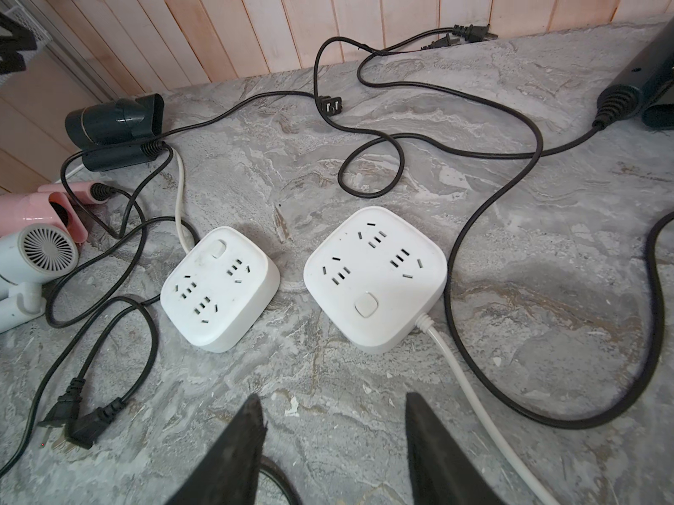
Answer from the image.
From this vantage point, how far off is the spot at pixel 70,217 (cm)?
39.8 cm, roughly.
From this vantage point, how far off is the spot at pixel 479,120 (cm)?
31.4 cm, roughly.
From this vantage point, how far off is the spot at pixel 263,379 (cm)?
24.3 cm, roughly.
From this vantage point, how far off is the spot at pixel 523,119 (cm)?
28.6 cm, roughly.
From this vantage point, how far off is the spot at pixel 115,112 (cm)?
45.2 cm, roughly.
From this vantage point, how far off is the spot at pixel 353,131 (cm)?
35.7 cm, roughly.
